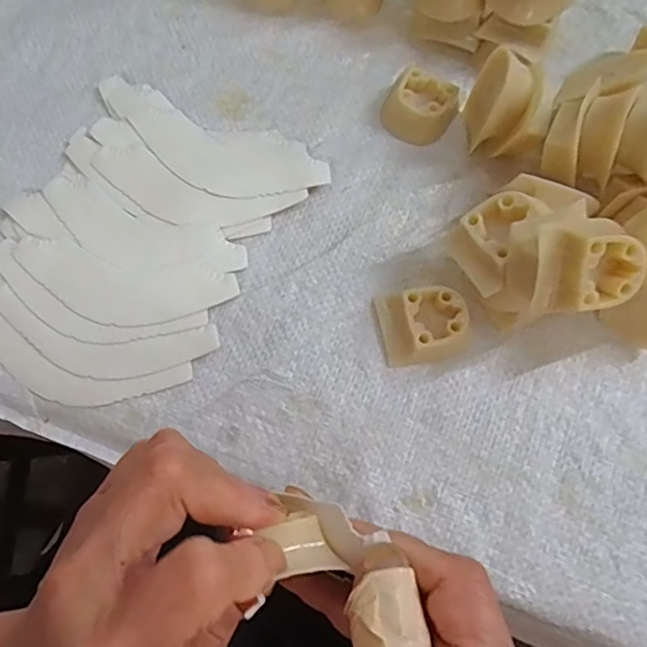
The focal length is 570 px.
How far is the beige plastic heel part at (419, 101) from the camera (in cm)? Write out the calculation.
Edges: (435, 77), (403, 141)
Actual size ≈ 4.0 cm
Size in pixels = √((435 − 403)² + (141 − 77)²) = 72 px
Distance from the camera = focal length × actual size ÷ size in pixels = 570 × 4.0 ÷ 72 = 31.7 cm
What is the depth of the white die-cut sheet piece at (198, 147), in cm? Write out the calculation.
Edges: (100, 94), (330, 181)
Actual size ≈ 14.0 cm
Size in pixels = √((330 − 100)² + (181 − 94)²) = 246 px
Distance from the camera = focal length × actual size ÷ size in pixels = 570 × 14.0 ÷ 246 = 32.4 cm
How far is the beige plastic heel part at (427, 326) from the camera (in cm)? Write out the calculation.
Edges: (380, 336), (469, 314)
Actual size ≈ 4.6 cm
Size in pixels = √((469 − 380)² + (336 − 314)²) = 92 px
Distance from the camera = focal length × actual size ÷ size in pixels = 570 × 4.6 ÷ 92 = 28.5 cm
